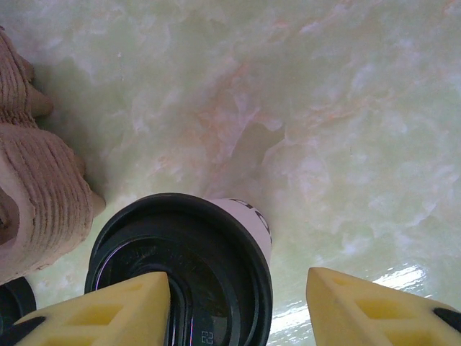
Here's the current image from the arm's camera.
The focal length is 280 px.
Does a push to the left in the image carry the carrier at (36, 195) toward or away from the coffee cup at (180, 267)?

Away from

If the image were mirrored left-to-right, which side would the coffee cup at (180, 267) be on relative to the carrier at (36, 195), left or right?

Left

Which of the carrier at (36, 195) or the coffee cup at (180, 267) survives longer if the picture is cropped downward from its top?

The coffee cup

